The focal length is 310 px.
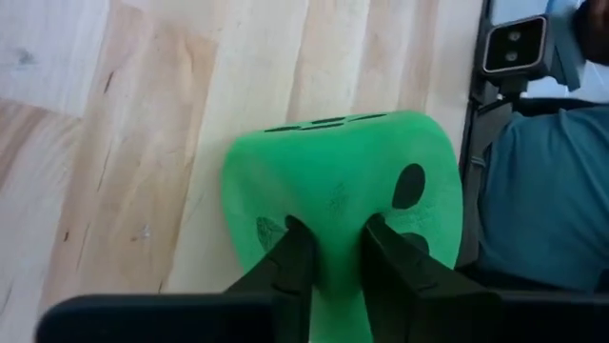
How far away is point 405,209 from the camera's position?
0.102m

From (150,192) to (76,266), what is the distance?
0.119 ft

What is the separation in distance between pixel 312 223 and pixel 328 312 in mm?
27

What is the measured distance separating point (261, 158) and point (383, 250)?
0.175 feet

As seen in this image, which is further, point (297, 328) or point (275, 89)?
point (275, 89)

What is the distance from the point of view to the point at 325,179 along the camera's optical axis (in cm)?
8.9

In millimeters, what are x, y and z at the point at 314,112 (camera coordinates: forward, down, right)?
(174, -35, 4)

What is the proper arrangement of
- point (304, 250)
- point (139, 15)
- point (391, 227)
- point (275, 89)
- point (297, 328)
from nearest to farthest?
1. point (297, 328)
2. point (304, 250)
3. point (391, 227)
4. point (139, 15)
5. point (275, 89)

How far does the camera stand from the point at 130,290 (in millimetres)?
125

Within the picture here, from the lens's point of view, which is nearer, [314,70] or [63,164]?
[63,164]

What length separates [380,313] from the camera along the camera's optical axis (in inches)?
2.94

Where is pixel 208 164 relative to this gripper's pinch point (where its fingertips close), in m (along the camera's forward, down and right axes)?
(0.031, -0.024, -0.055)

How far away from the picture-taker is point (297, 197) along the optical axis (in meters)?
0.092

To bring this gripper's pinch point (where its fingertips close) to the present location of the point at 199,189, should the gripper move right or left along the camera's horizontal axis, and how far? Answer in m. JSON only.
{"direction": "left", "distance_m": 0.059}

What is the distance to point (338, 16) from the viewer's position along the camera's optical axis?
180 millimetres

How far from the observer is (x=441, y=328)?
0.048 meters

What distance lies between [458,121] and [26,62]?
0.909ft

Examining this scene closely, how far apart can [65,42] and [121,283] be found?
3.62 inches

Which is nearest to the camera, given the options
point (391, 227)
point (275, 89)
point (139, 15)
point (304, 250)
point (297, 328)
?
point (297, 328)

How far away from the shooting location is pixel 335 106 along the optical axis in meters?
0.183

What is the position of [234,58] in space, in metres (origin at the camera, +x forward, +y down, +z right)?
(0.144, -0.054, -0.034)

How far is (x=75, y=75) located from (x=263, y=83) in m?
0.076

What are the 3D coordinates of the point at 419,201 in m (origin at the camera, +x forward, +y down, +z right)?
(0.106, 0.009, 0.038)

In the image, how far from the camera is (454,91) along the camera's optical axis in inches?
10.20

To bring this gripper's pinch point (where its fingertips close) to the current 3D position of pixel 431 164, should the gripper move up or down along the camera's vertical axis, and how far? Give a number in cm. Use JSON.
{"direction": "up", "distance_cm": 2.3}

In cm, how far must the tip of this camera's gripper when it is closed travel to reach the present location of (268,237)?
2.5

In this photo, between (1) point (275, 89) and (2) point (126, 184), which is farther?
(1) point (275, 89)
